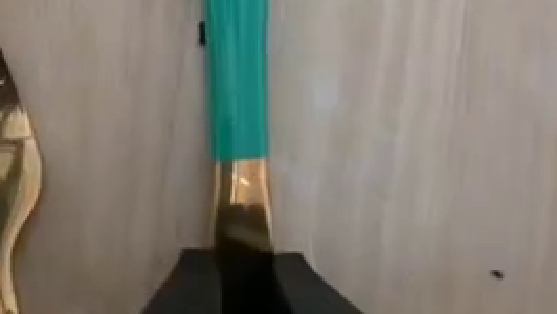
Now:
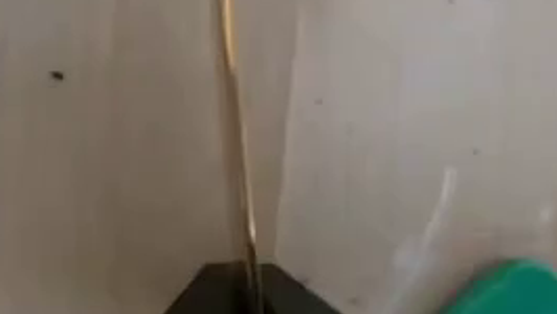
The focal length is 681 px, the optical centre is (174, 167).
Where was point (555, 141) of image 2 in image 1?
out of view
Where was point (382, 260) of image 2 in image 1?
out of view
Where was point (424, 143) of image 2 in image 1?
out of view
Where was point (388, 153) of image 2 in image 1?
out of view
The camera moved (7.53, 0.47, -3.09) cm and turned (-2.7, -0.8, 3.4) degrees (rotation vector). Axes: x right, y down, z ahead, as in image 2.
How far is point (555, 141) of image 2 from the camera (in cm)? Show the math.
In image 1: out of view, so can't triangulate
Depth by eye ≈ 10.5 cm
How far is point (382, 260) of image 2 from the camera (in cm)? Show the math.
In image 1: out of view, so can't triangulate
Depth by eye ≈ 10.7 cm
